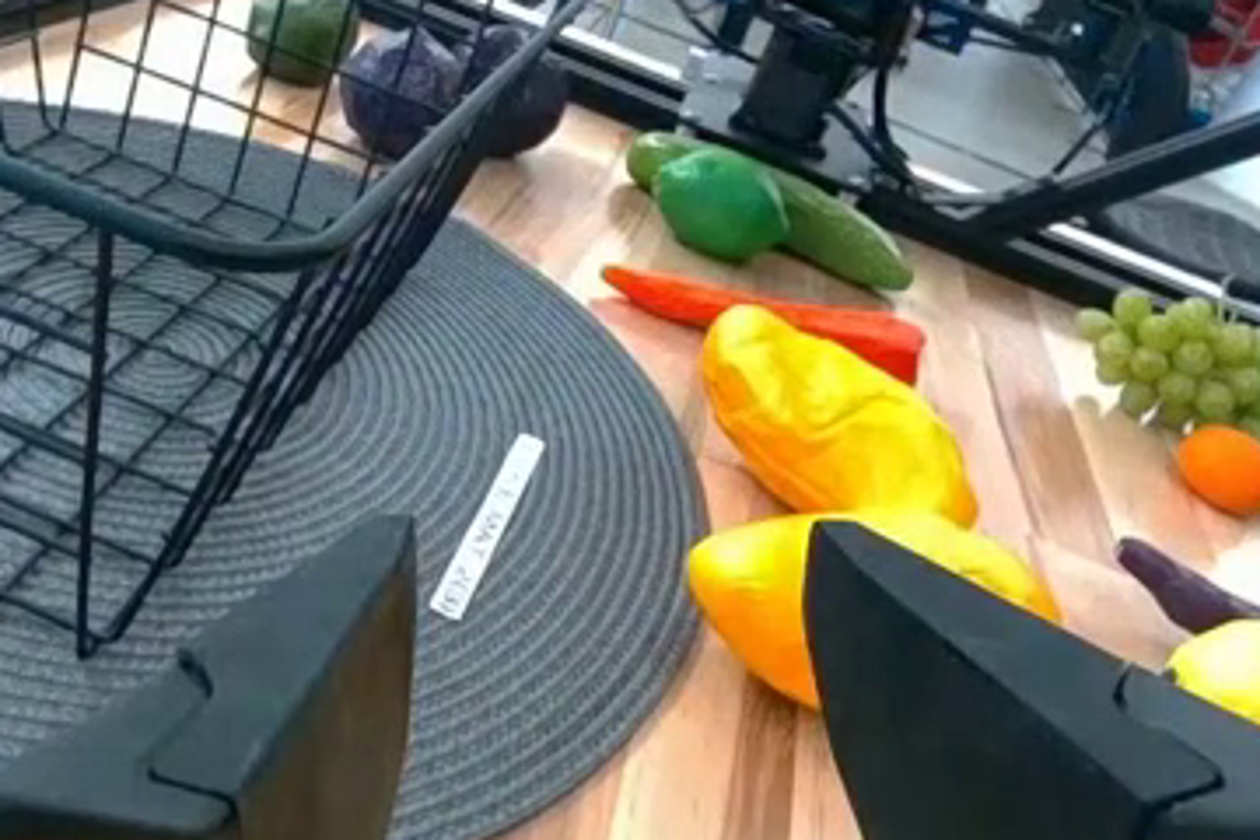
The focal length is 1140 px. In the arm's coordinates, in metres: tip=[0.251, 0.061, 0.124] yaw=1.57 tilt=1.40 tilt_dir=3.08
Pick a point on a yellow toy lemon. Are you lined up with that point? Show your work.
Yellow toy lemon: pixel (1247, 666)
Spot straight below the gripper: below the picture
Offset right in the picture ≈ 0.240 m
Offset up in the picture ≈ 0.155 m
Picture right, in the arm's axes = (cos(yaw), sin(yaw)) = (cos(1.57), sin(1.57)) = (0.001, 1.000)
Picture up, in the arm's axes = (-sin(yaw), cos(yaw)) = (-1.000, 0.001)
Move = offset right * picture right + offset up * picture up = 0.240 * (0.001, 1.000) + 0.155 * (-1.000, 0.001) = (-0.155, 0.240) m
Target = tip + move = (0.251, 0.061) + (-0.155, 0.240) = (0.096, 0.301) m
Distance to move = sqrt((-0.155)^2 + 0.240^2) = 0.286 m
Lined up (within 0.02 m)? 0.286 >= 0.02, so no
